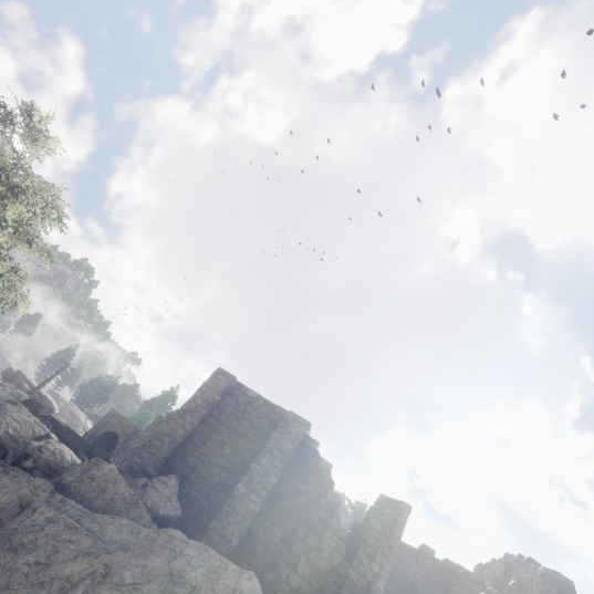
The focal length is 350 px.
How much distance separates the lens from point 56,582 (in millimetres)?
9295

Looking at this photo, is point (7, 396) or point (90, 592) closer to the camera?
point (90, 592)

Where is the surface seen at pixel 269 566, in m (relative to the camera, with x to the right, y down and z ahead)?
(-1.09, 10.39, 13.84)

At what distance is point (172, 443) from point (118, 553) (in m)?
6.54

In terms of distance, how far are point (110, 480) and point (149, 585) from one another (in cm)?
532

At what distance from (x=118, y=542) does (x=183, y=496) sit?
4.89m

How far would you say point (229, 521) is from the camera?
47.7ft

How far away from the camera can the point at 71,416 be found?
173 feet

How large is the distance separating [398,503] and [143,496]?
1031 centimetres

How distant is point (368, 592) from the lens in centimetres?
1321

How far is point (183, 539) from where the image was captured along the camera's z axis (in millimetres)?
10979

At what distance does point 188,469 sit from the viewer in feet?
53.1

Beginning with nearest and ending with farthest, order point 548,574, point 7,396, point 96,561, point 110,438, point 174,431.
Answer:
point 96,561 → point 174,431 → point 7,396 → point 548,574 → point 110,438

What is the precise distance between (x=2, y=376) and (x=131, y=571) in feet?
158

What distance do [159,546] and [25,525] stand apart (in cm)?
416

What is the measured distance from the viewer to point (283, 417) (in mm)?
17695

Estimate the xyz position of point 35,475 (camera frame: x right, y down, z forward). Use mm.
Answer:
(-9941, 6777, 13459)

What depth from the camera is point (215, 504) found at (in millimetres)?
15216

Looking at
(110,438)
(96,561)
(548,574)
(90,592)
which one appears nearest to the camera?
(90,592)

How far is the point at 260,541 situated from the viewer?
14.4 meters

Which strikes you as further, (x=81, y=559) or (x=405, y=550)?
(x=405, y=550)

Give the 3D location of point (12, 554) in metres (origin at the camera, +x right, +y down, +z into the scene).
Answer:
(-7.90, 7.15, 9.86)

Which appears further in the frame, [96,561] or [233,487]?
[233,487]
